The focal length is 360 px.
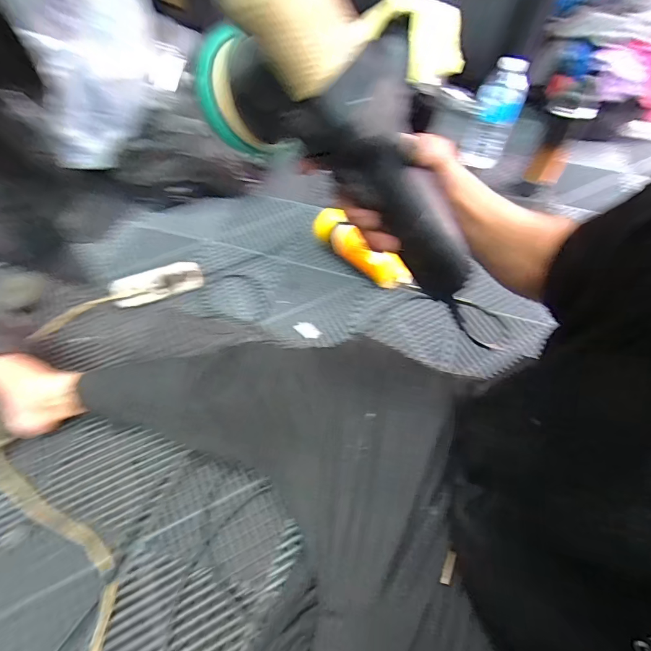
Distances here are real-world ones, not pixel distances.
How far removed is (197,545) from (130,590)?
9.9 centimetres

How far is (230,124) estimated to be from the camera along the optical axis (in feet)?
0.97

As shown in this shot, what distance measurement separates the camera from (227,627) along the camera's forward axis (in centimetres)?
49.3

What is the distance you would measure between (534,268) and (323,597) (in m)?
0.43

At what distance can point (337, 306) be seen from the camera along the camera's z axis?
0.78 metres

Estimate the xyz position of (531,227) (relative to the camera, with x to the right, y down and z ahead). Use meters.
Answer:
(0.220, -0.105, 0.384)

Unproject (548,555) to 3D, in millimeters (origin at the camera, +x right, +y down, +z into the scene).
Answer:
(206, 213, 333)

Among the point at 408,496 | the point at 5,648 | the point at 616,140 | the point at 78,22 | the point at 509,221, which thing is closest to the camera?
the point at 509,221

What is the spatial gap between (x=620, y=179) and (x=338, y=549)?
3.749ft

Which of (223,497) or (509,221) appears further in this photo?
(223,497)

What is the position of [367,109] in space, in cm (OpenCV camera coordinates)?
(2.7, -13.9, 23.2)

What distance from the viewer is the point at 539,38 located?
107.2 cm

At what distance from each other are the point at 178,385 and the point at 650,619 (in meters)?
0.55

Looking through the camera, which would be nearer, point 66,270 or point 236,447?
point 236,447

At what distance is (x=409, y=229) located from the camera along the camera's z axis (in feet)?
1.00

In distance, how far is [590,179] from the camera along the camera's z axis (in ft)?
3.13

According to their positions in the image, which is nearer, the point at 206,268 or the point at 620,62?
the point at 206,268

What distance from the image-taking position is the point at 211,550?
1.776ft

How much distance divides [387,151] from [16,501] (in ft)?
2.43

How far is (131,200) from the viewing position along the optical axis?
0.90 metres

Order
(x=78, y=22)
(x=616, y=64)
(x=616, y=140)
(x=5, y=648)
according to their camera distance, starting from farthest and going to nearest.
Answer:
(x=616, y=140), (x=616, y=64), (x=78, y=22), (x=5, y=648)

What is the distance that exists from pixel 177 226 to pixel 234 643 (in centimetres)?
82.4

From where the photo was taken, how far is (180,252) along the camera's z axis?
2.829 feet
